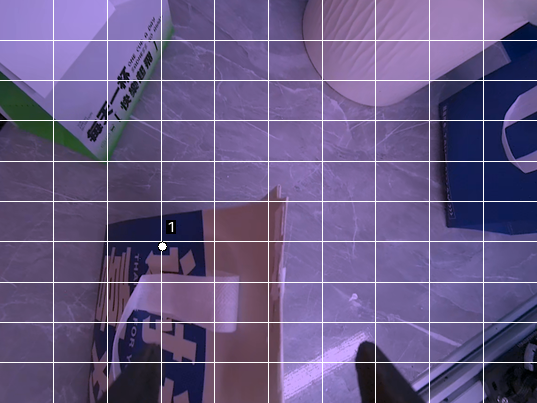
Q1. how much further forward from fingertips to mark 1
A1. 126 millimetres

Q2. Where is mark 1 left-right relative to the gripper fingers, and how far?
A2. 73 millimetres to the left

